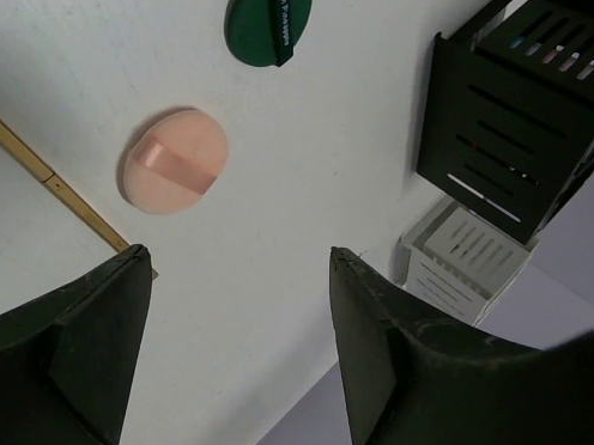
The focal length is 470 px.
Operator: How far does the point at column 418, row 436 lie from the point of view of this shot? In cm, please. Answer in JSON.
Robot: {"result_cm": 6.9}
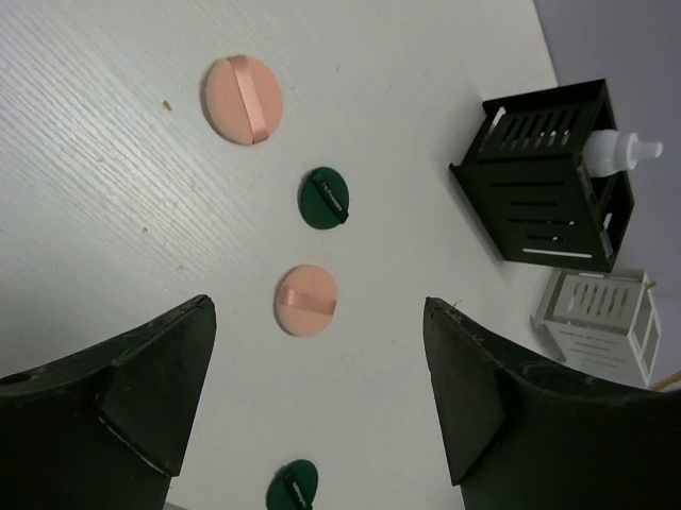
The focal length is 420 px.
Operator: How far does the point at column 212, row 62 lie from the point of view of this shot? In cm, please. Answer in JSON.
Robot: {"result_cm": 28.0}
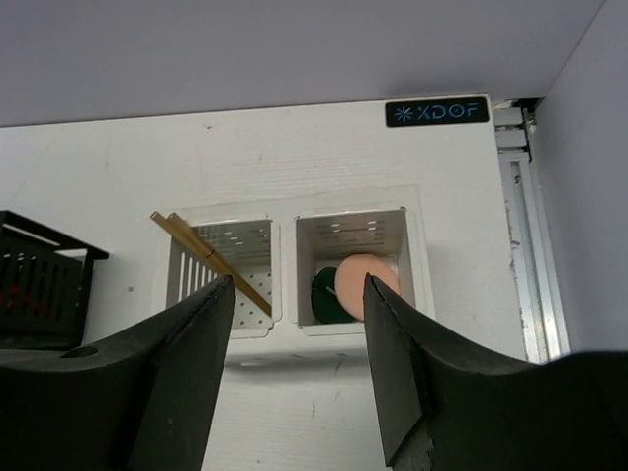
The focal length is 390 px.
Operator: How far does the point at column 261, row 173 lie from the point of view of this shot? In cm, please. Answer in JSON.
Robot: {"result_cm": 43.5}
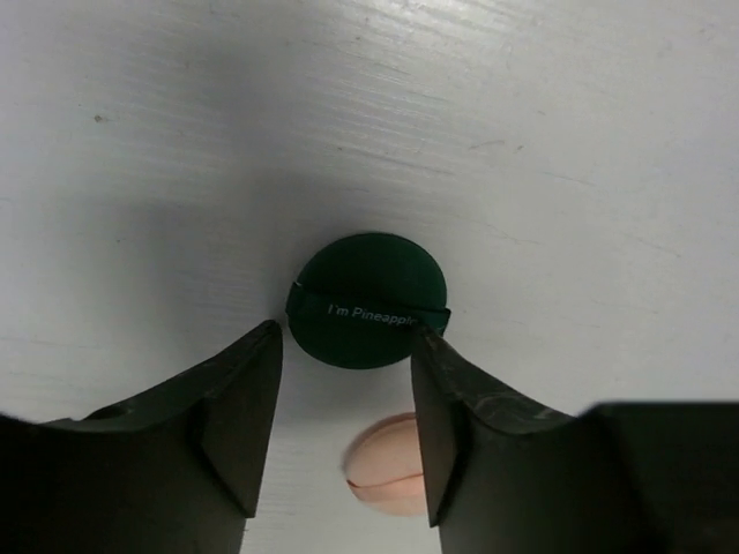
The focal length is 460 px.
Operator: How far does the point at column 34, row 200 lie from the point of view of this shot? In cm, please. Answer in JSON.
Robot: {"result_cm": 11.9}
